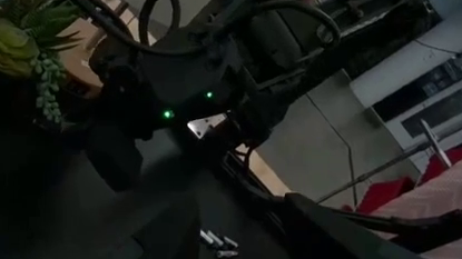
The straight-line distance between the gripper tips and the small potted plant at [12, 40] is 37 cm.
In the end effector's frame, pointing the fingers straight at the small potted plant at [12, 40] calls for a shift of 22 cm to the left and 3 cm up.
